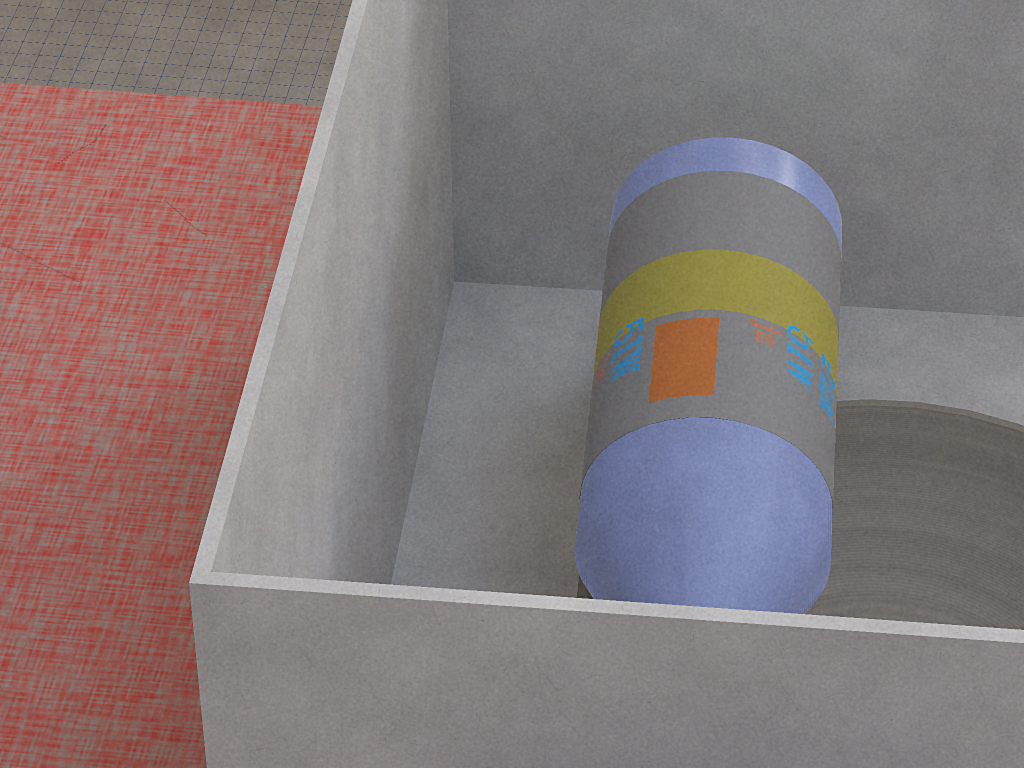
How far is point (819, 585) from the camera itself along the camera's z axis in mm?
866

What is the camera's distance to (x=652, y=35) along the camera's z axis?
3.518 feet

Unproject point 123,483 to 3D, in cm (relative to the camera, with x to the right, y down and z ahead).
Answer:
(-12.9, 3.3, 106.8)

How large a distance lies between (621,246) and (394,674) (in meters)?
0.247

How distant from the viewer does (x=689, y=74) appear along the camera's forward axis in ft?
3.545

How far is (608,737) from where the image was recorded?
72.1 cm

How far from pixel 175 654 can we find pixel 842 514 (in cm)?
21.4

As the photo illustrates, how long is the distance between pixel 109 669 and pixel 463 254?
0.222 meters

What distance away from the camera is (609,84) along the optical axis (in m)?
1.087

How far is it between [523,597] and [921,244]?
44.6 cm

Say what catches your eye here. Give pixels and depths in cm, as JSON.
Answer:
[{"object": "bottle", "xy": [715, 384], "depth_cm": 86.8}]

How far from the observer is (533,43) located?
1.080 m

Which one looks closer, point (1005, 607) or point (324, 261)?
point (324, 261)

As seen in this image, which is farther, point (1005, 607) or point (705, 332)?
point (1005, 607)

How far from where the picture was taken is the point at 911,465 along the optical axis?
1015 mm

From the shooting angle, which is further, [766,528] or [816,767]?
[766,528]

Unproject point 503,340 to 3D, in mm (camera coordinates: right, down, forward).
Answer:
(-3, -15, 1121)

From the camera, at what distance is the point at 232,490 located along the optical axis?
73.0 centimetres
